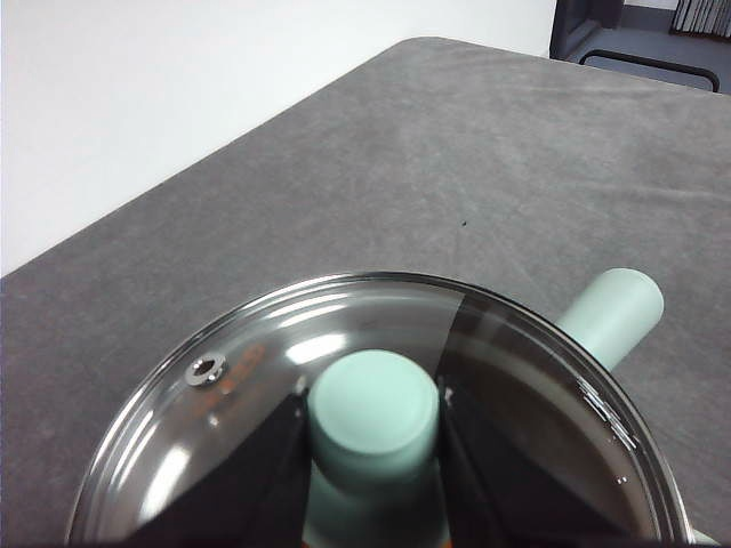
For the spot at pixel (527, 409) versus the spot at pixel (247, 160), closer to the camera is the spot at pixel (527, 409).
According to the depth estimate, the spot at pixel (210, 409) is 18 cm from the camera.
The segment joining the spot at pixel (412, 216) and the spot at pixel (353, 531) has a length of 37 cm.
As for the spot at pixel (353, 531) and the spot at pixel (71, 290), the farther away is the spot at pixel (71, 290).
